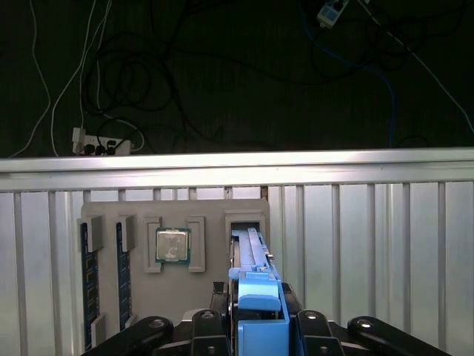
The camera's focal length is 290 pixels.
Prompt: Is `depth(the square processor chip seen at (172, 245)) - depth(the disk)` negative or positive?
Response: positive

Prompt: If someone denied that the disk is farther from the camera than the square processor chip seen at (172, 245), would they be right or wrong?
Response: right

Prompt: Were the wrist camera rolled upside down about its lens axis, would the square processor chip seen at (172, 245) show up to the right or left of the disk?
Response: right

